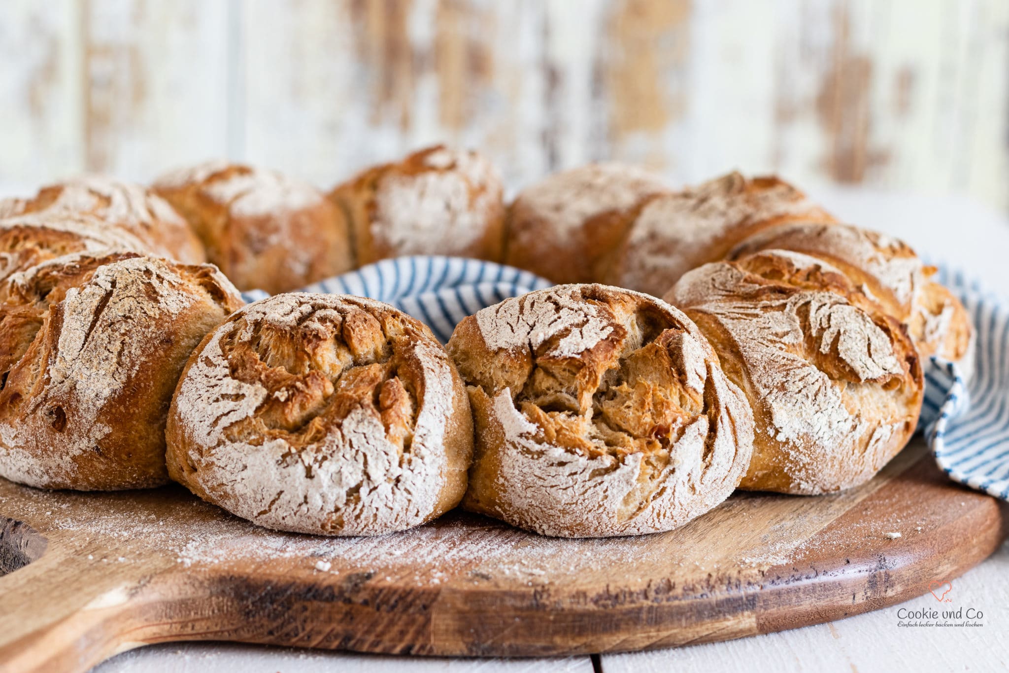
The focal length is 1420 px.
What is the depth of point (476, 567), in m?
0.38
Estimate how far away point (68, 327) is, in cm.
41.5
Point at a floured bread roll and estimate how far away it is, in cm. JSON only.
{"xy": [596, 415], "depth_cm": 40.1}
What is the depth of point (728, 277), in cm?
45.7
